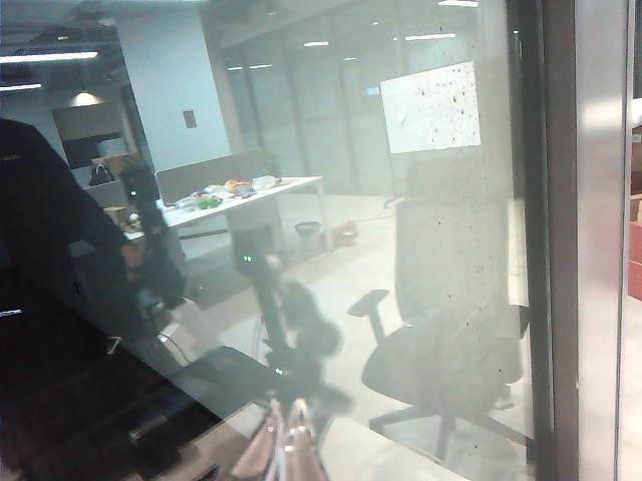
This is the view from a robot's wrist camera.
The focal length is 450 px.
1. camera to the point at (591, 333) distance pls
Roughly is fine.
0.76 metres
2. So how far away from us is the point at (573, 386) in this picture? Roughly is fine.
0.76 metres
3. Where along the depth axis is the point at (543, 314), counting from the camera? Roughly is fine.
0.74 metres
4. Please report the distance between the lens and the point at (533, 256). Roughly is fine.
0.72 metres
5. Depth estimate for the point at (563, 329), please. Roughly is fine.
0.73 metres
6. How far does the point at (567, 184) lie from the point of view of this shot? Roughly is fine.
0.65 metres
